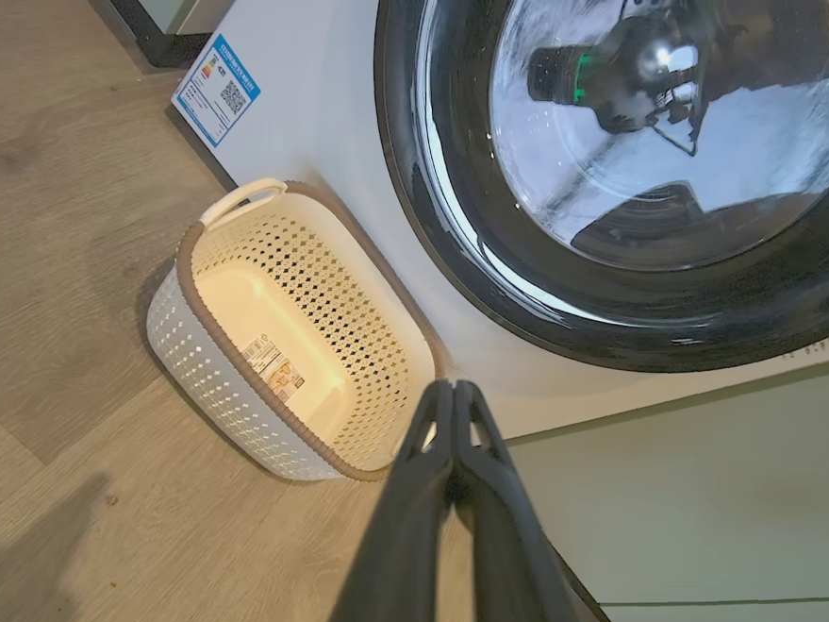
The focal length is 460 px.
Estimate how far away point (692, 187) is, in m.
0.398
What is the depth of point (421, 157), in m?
0.438
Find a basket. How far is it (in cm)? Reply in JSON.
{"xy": [290, 333], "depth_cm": 58.3}
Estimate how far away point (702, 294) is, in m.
0.410
